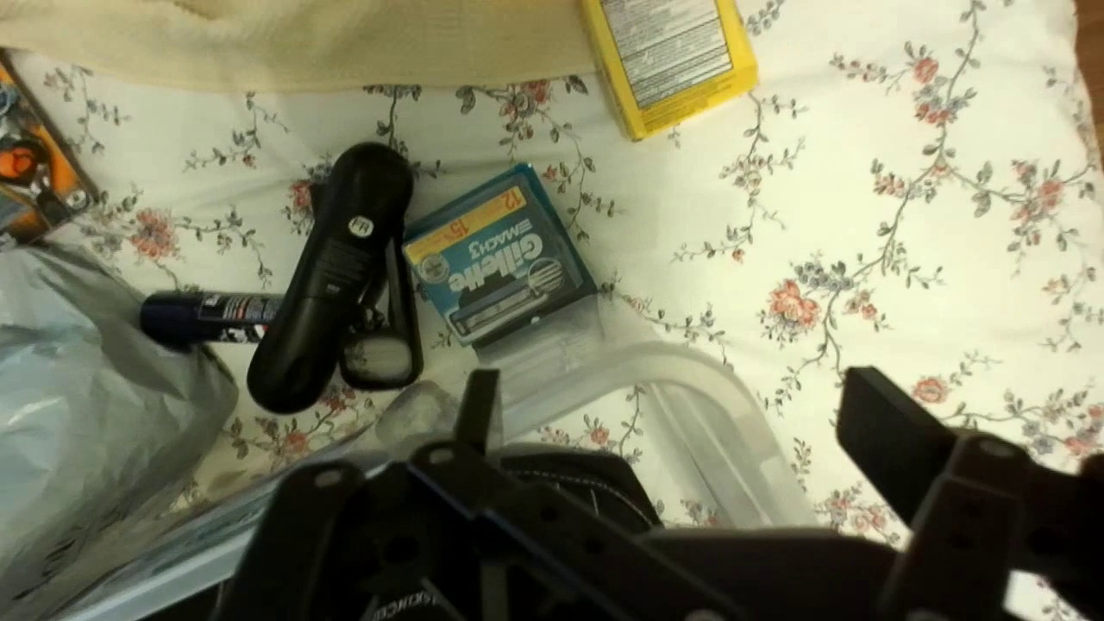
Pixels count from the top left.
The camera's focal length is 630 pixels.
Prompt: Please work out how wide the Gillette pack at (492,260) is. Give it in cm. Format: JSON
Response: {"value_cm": 10.5}

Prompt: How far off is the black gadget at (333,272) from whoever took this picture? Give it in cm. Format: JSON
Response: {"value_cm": 41.0}

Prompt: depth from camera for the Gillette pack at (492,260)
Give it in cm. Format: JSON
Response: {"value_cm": 41.3}

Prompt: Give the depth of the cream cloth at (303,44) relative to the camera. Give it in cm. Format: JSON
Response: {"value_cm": 38.8}

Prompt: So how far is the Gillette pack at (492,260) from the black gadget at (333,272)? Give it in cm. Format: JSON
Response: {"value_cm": 10.4}

